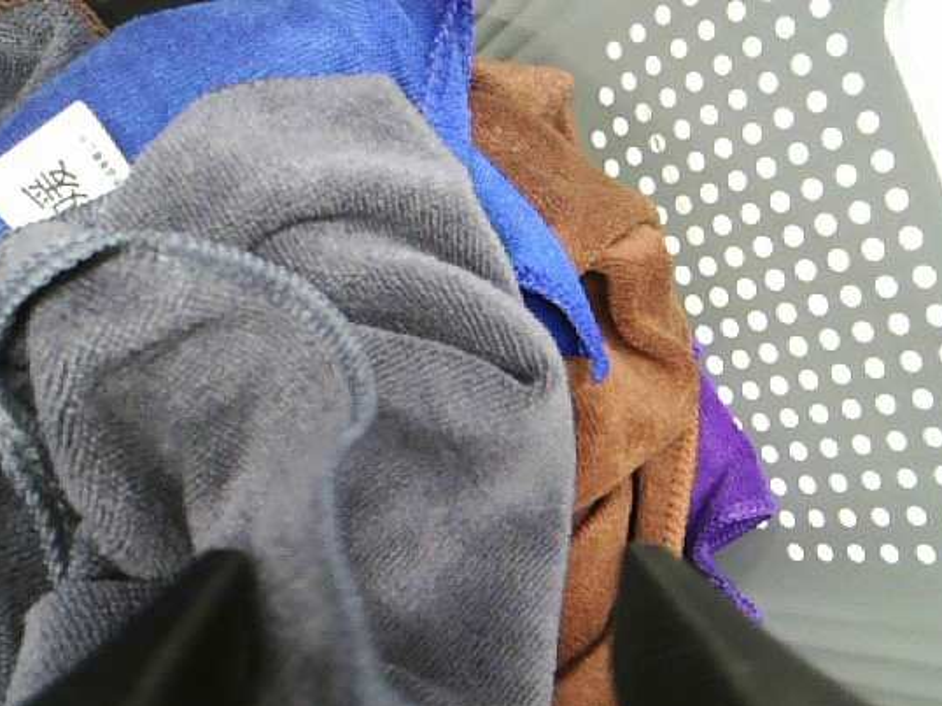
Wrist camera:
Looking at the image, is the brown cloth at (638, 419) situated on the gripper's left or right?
For the brown cloth at (638, 419), it's right.
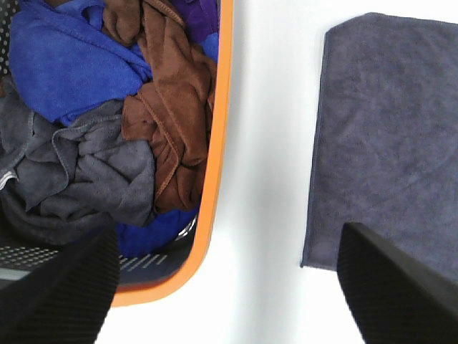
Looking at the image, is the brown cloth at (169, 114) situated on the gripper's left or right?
For the brown cloth at (169, 114), it's left.
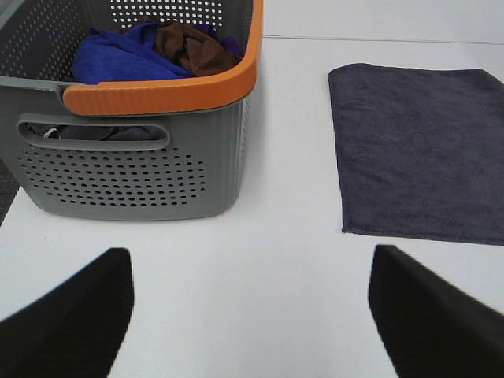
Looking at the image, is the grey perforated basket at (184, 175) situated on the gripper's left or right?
For the grey perforated basket at (184, 175), it's left.
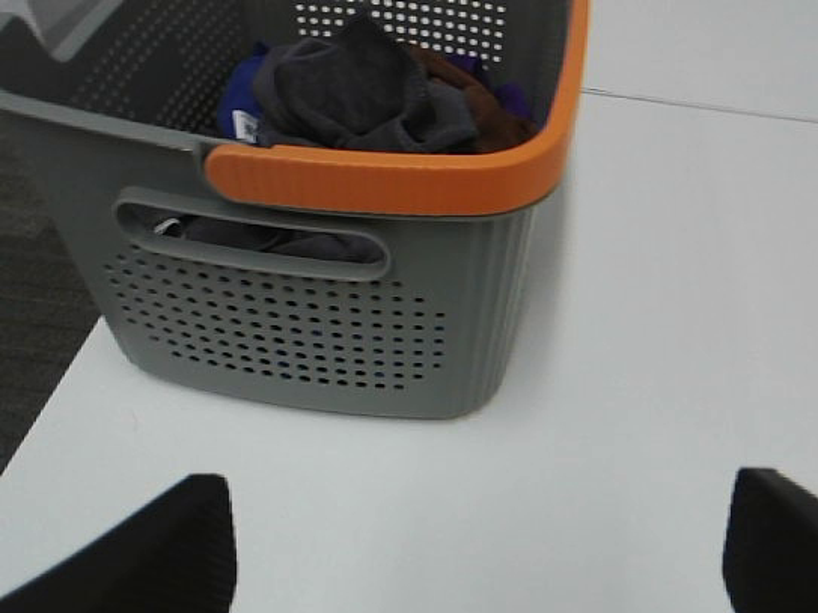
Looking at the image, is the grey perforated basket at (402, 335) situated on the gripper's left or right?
For the grey perforated basket at (402, 335), it's left.
